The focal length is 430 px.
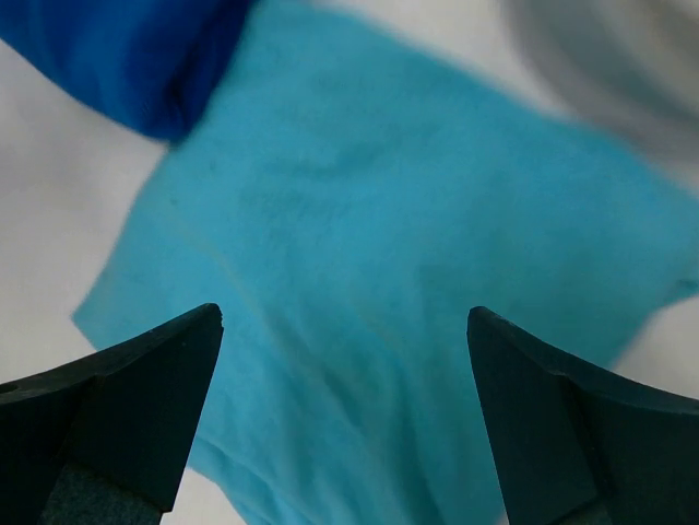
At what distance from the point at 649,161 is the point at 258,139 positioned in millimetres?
145

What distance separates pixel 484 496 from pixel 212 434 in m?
0.118

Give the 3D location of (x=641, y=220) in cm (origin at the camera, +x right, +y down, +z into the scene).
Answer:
(9.8, -1.3, 14.7)

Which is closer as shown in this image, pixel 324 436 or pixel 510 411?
pixel 510 411

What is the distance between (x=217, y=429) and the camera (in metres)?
0.189

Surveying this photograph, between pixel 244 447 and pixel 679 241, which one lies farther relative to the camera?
pixel 244 447

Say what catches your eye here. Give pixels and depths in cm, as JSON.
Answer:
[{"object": "turquoise cloth", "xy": [382, 252], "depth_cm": 16.7}]

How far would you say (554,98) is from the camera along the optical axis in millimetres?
159

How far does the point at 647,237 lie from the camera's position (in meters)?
0.147

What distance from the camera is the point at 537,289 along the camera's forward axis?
15.6 cm

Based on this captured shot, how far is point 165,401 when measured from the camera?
0.107 meters

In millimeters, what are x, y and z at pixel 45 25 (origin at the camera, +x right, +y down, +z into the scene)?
(-140, -104, 189)

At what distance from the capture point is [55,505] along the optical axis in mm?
72

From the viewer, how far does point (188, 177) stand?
185 mm

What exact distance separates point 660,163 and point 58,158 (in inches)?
10.98

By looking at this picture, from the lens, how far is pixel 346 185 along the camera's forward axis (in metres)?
0.169

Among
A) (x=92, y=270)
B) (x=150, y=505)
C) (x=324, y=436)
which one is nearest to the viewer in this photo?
(x=150, y=505)

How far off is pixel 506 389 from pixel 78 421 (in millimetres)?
94
